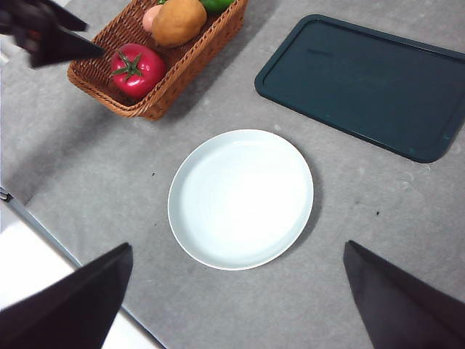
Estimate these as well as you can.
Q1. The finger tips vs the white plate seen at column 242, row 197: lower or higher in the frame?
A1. lower

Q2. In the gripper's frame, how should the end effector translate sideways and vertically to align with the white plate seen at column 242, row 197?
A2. right by 0.5 cm, down by 10.7 cm

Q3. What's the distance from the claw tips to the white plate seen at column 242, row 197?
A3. 29.3 cm

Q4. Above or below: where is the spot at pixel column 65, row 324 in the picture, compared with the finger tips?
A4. below

